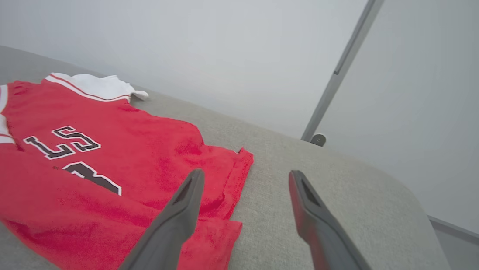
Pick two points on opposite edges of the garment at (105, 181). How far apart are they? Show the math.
Actual span ≈ 21.3 cm
Opposite edges: (58, 266), (145, 112)
Span in the image = √((145 − 58)² + (266 − 112)²) = 177 px
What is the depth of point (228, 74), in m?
0.537
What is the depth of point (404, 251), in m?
0.259
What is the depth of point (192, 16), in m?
0.476
